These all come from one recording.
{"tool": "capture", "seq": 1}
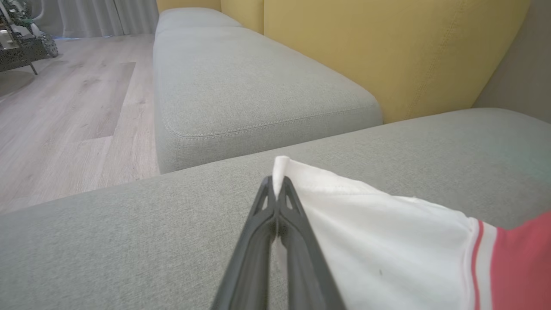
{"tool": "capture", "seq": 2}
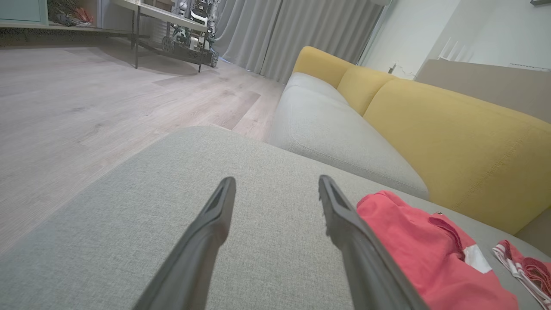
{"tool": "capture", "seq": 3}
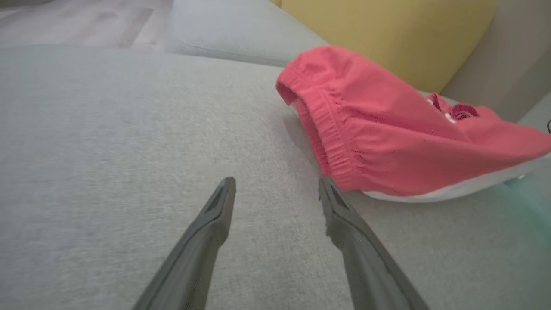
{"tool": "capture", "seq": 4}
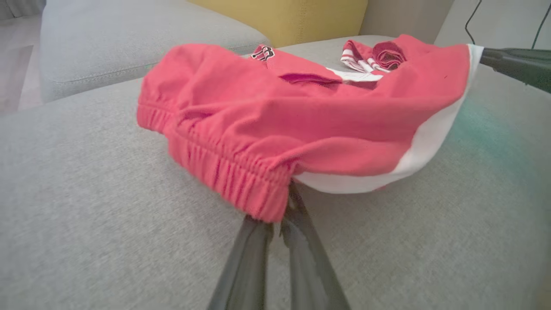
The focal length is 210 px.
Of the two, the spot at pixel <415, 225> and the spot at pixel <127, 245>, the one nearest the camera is the spot at pixel <127, 245>.
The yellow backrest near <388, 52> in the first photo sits 545 mm from the camera.
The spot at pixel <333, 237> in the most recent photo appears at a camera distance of 138 mm.
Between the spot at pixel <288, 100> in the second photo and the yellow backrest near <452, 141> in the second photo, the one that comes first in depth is the yellow backrest near <452, 141> in the second photo.
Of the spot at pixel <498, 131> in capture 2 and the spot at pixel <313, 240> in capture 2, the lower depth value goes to the spot at pixel <313, 240> in capture 2.
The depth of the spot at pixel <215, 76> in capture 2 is 2354 mm.
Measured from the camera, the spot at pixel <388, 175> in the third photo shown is 154 mm away.
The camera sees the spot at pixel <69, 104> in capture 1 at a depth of 1131 mm.
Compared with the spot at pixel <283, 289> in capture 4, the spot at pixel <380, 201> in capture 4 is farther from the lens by 45 mm.
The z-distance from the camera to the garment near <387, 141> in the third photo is 142 mm.
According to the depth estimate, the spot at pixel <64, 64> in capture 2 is 1306 mm from the camera.
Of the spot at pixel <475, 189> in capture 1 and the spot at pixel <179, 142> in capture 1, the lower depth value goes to the spot at pixel <475, 189> in capture 1.
